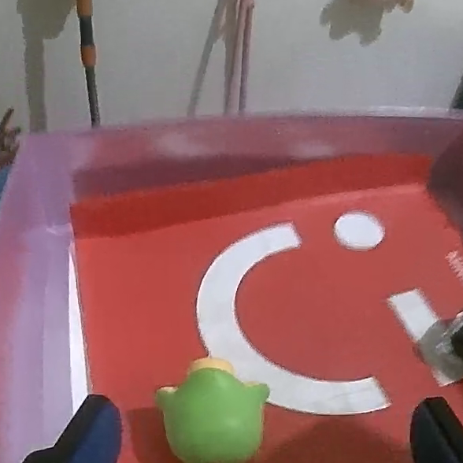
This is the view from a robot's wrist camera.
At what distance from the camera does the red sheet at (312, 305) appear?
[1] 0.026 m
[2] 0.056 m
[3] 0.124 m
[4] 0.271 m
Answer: [4] 0.271 m
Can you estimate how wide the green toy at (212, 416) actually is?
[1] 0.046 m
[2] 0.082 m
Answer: [1] 0.046 m
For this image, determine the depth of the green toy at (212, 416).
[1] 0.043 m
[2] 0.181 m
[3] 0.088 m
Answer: [2] 0.181 m
